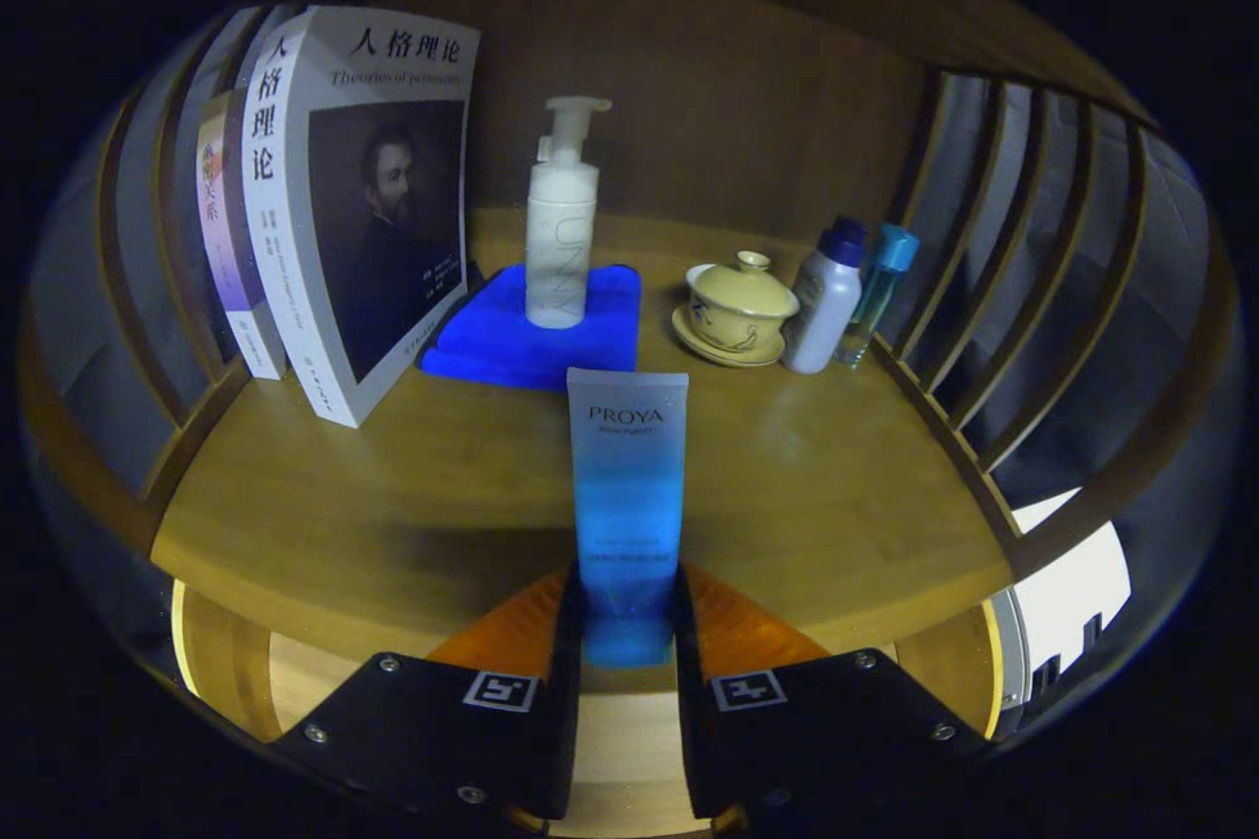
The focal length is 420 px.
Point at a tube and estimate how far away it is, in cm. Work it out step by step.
Position in the image: (627, 479)
Edge pixels: (574, 517), (682, 521)
Apparent size = sqrt((682 - 574)**2 + (521 - 517)**2) = 108 px
True size ~ 3.2 cm
Depth = focal length * true size / apparent size = 420 * 3.2 / 108 = 12.4 cm
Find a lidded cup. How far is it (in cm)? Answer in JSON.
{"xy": [739, 305], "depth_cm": 25.3}
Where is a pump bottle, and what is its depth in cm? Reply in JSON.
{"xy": [560, 221], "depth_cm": 22.5}
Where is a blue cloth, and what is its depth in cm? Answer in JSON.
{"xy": [511, 350], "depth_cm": 24.8}
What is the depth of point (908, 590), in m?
0.162
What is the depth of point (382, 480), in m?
0.182
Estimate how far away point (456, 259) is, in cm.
28.1
